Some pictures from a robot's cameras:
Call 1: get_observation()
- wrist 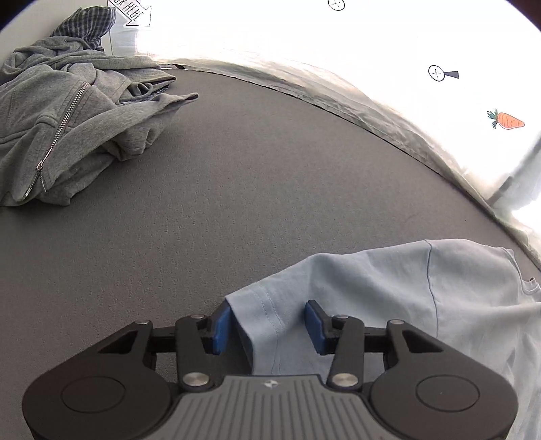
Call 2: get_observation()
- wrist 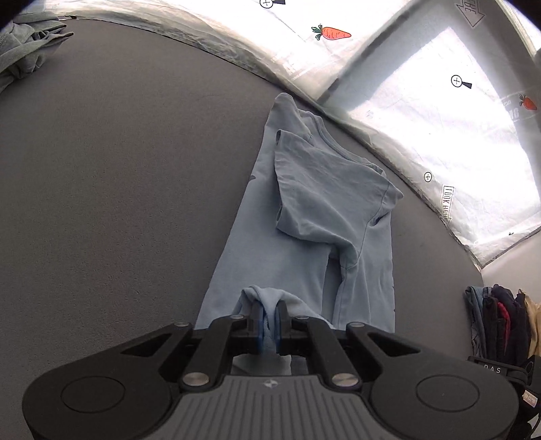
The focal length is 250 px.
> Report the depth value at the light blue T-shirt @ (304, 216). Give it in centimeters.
27.7 centimetres
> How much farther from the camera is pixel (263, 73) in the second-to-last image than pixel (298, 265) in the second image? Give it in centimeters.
12.4 centimetres
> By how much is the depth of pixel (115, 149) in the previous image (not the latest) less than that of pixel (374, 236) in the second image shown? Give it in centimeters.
12.7 centimetres
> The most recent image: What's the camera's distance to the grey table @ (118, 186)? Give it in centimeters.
20.7 centimetres
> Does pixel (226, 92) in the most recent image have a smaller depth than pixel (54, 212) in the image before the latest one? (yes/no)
No
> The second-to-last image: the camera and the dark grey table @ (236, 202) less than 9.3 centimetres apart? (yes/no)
No
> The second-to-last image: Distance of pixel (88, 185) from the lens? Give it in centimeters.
19.8 centimetres
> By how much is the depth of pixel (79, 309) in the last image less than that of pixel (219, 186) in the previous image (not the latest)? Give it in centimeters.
7.7 centimetres
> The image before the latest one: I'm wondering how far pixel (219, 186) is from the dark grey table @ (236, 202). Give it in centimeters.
2.5 centimetres
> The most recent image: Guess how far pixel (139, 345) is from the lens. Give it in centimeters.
7.7 centimetres
